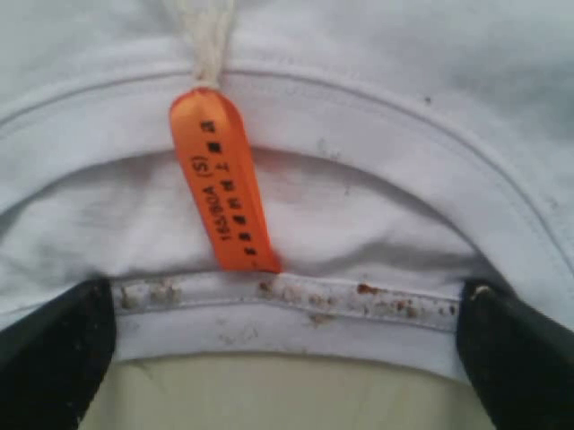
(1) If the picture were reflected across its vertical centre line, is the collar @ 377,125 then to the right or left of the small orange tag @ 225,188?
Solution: Left
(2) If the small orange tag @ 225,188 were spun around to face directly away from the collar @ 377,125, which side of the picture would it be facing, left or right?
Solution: Left
